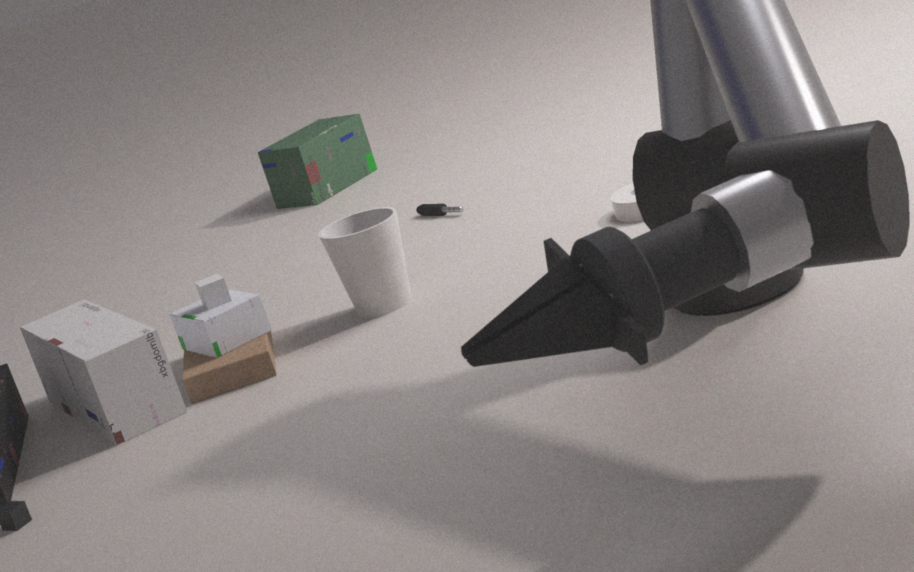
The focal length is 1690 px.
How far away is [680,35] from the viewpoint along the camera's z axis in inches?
50.56

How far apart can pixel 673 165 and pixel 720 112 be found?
0.054m

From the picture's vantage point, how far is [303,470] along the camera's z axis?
4.085 feet

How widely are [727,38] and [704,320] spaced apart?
10.10 inches

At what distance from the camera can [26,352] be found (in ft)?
5.872

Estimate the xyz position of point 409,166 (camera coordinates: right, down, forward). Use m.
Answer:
(-0.058, -0.147, 2.074)

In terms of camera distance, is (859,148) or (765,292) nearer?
(859,148)

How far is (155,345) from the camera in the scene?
4.677 feet

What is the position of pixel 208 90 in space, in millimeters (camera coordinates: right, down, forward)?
(-465, -365, 3163)

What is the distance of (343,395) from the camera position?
53.94 inches

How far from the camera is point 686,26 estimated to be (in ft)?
4.207

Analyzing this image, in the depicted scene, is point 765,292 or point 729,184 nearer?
point 729,184

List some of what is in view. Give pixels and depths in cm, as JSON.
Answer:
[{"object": "box", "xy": [318, 161], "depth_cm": 202.8}, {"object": "cup", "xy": [369, 260], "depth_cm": 151.8}]

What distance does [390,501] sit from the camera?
1.145 meters

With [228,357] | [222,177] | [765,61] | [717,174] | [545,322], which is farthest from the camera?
[222,177]

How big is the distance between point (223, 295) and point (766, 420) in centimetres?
58.6

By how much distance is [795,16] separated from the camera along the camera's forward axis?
7.294ft

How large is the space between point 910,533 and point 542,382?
16.11 inches
